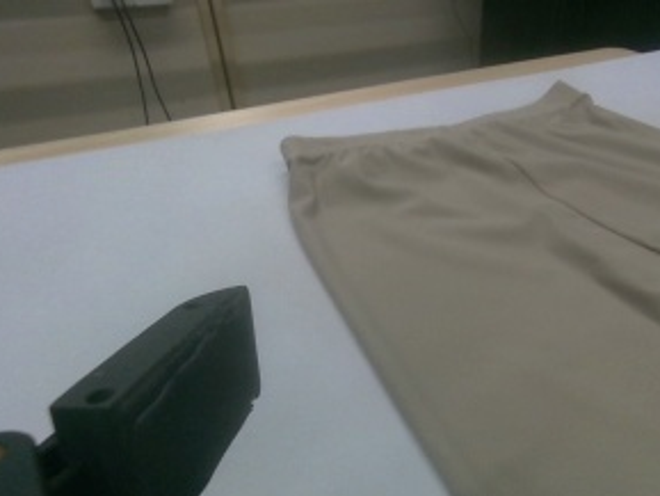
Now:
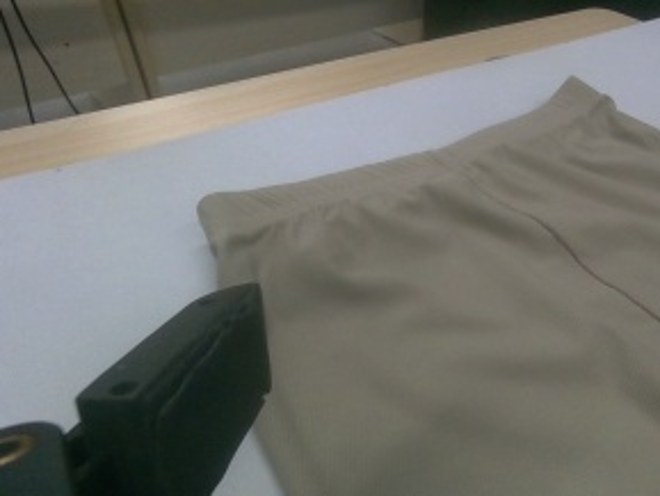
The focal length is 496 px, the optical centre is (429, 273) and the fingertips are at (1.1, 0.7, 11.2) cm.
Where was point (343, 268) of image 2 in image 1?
[371, 179]
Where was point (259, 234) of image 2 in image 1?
[317, 159]
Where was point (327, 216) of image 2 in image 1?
[362, 151]
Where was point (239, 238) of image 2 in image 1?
[305, 159]
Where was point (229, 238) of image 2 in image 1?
[298, 157]
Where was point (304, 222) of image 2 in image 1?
[347, 154]
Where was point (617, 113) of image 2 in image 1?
[593, 106]
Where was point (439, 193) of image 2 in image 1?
[441, 143]
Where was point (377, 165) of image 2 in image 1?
[403, 130]
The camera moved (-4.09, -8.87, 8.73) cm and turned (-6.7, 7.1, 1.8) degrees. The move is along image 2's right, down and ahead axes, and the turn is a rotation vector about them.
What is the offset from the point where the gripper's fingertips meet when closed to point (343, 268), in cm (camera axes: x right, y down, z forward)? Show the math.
Same point in image 1: (371, 179)
Lens distortion: small
With the camera's turn undone = (371, 179) rotated by (6.7, -7.1, -1.8) degrees = (301, 117)
Shift in y = 117 − 268 = -151 px
Pixels from centre = 117 − 273 = -156 px
Depth = (focal length × move down − pixels from centre × move ahead) ÷ shift = (496 × (-8.87) − (-156) × 8.73) ÷ (-151) = (-4399.52 − (-1361.88)) ÷ (-151) = -3037.64 ÷ (-151) = 20.1 cm
Right of the camera = (x − centre x) × depth ÷ focal length = (343 − 429) × 20.1 ÷ 496 = -3.5 cm
Down from the camera = (y − centre y) × depth ÷ focal length = (268 − 273) × 20.1 ÷ 496 = -0.2 cm
From the fingertips = (right, down, depth) − fingertips = (-3.5, -0.2, 20.1) − (1.1, 0.7, 11.2) = (-4.6, -0.9, 8.9) cm
Would the fingertips close on that exact spot? no
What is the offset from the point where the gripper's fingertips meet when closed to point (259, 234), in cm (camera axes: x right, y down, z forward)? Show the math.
Same point in image 1: (317, 159)
Lens distortion: small
With the camera's turn undone = (317, 159) rotated by (6.7, -7.1, -1.8) degrees = (240, 95)
Shift in y = 95 − 234 = -139 px
Pixels from centre = 95 − 273 = -178 px
Depth = (focal length × move down − pixels from centre × move ahead) ÷ shift = (496 × (-8.87) − (-178) × 8.73) ÷ (-139) = (-4399.52 − (-1553.94)) ÷ (-139) = -2845.58 ÷ (-139) = 20.5 cm
Right of the camera = (x − centre x) × depth ÷ focal length = (259 − 429) × 20.5 ÷ 496 = -7.0 cm
Down from the camera = (y − centre y) × depth ÷ focal length = (234 − 273) × 20.5 ÷ 496 = -1.6 cm
From the fingertips = (right, down, depth) − fingertips = (-7.0, -1.6, 20.5) − (1.1, 0.7, 11.2) = (-8.1, -2.3, 9.3) cm
Would the fingertips close on that exact spot? no
